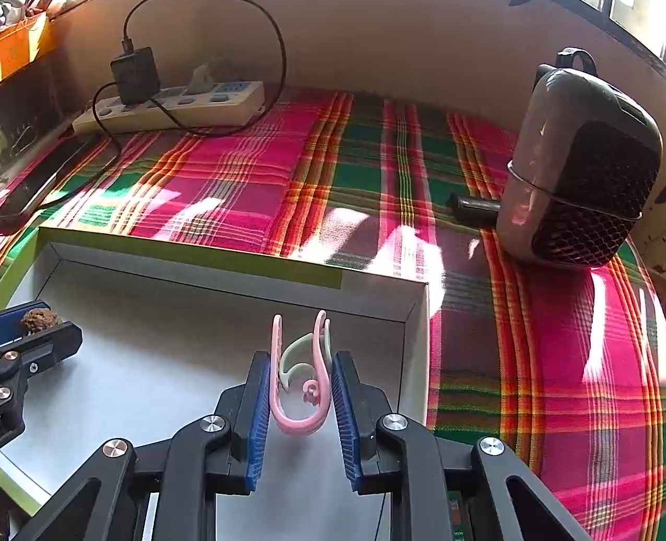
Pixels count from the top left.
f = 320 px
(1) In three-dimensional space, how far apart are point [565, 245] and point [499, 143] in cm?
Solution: 19.5
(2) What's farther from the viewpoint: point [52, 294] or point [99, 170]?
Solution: point [99, 170]
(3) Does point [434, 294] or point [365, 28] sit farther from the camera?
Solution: point [365, 28]
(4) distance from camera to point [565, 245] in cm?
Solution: 16.6
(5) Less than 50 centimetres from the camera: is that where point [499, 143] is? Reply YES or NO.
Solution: YES
